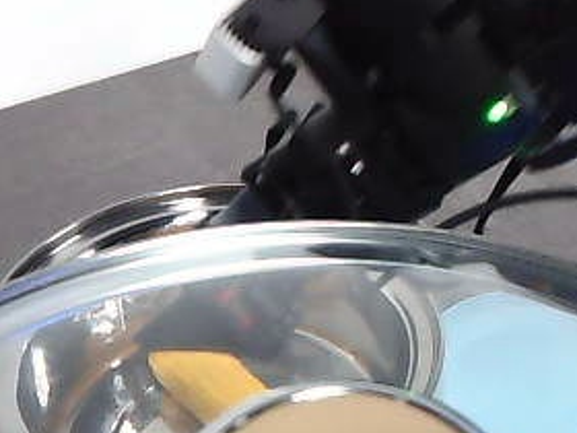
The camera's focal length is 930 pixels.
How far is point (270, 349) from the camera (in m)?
0.201
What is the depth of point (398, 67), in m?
0.350
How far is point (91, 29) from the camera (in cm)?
88.6
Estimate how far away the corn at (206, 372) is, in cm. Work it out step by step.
Real span ≈ 1.5 cm
Edge pixels: (175, 404), (226, 353)
Span in pixels = sqrt((226 - 175)^2 + (404 - 353)^2) = 72 px
Distance = focal length * real span / span in pixels = 930 * 1.5 / 72 = 19.4 cm
